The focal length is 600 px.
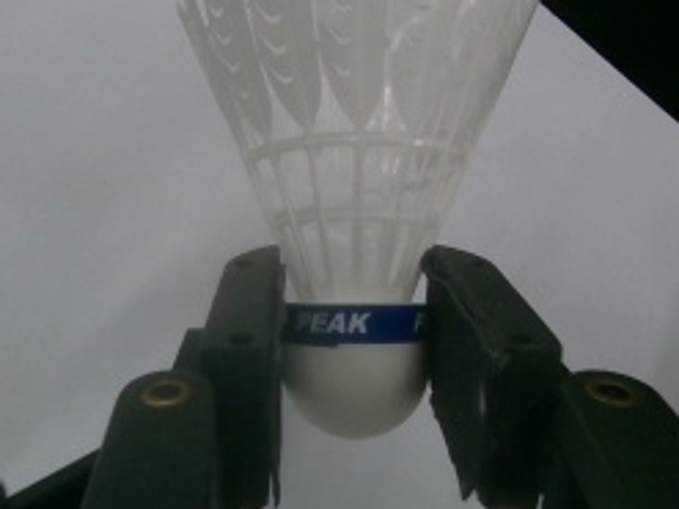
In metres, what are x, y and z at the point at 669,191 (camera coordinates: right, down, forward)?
(0.164, -0.031, 0.309)

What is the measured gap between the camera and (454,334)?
0.09 meters

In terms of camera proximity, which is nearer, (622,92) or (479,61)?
(479,61)

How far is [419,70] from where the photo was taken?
3.43 inches

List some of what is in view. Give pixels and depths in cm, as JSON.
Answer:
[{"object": "white shuttlecock", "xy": [355, 226], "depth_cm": 9.3}]

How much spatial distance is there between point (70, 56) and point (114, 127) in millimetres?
31

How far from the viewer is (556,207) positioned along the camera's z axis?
0.873 feet

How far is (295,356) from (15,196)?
117 millimetres

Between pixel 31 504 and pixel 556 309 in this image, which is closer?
pixel 31 504

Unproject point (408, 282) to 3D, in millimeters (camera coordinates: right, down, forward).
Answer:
(11, 4, 97)

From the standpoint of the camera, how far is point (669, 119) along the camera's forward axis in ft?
1.12

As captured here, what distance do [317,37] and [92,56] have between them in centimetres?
14.6

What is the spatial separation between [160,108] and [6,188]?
59 mm

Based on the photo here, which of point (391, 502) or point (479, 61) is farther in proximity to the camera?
point (391, 502)

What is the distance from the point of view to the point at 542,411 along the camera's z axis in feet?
0.25

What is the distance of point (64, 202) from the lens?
0.17 metres

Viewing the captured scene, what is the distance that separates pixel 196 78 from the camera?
0.21 m

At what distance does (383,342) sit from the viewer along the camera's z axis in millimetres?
92
